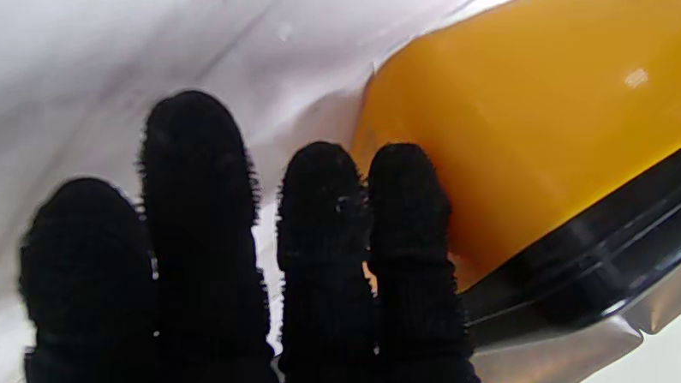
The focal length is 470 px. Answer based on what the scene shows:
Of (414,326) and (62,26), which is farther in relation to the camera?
(414,326)

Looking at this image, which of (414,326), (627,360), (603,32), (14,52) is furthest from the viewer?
(627,360)

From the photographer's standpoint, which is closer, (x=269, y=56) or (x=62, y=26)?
(x=62, y=26)

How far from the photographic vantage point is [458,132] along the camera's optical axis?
11.7 centimetres

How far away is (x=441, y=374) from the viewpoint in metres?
0.09

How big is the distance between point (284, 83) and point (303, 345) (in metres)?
0.06

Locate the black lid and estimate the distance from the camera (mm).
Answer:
[671, 217], 113 mm

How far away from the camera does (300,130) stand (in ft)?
0.44

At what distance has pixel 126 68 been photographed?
0.273 ft

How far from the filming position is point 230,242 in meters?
0.09

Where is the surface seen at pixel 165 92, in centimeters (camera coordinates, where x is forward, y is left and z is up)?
(9.3, 3.5, 1.9)

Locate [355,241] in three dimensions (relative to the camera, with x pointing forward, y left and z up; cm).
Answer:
(9.5, -0.3, -1.0)

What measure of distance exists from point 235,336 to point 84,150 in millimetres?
49

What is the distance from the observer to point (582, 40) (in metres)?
0.13

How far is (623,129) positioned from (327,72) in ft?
0.24

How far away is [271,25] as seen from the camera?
95mm

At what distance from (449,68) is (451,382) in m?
0.07

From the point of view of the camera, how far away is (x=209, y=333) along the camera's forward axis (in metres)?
0.08
